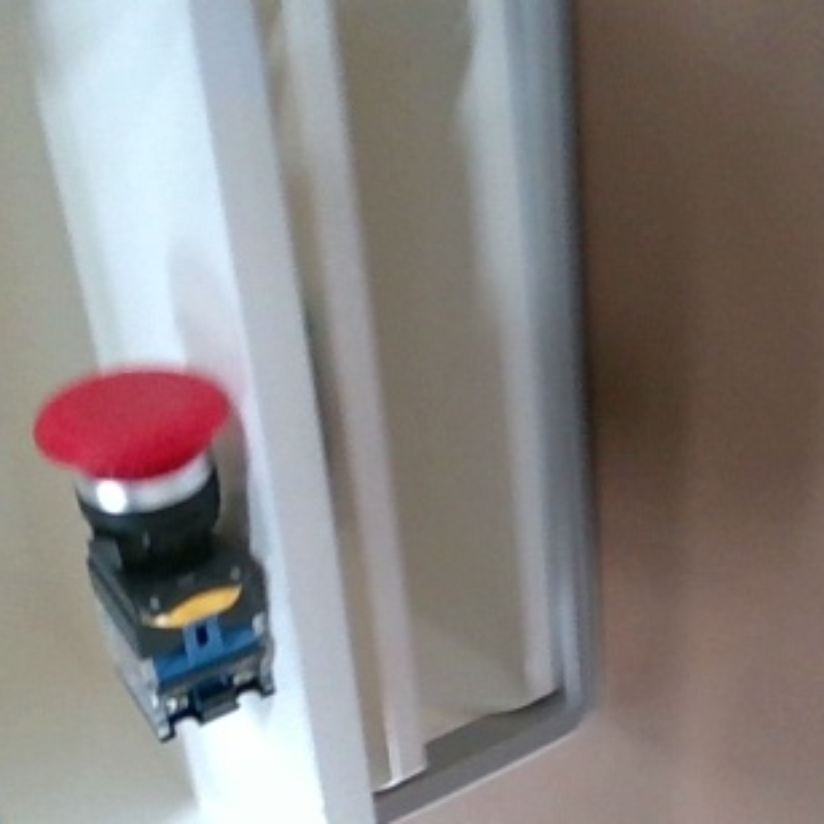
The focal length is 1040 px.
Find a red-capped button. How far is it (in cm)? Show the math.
Position in the image: (127, 425)
Edges: (36, 424), (224, 424)
Apparent size = 224 - 36 = 188 px
True size: about 3.9 cm
Distance = focal length * true size / apparent size = 1040 * 3.9 / 188 = 21.6 cm
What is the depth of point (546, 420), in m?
0.36
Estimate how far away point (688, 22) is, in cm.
28.2
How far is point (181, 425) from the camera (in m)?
0.22
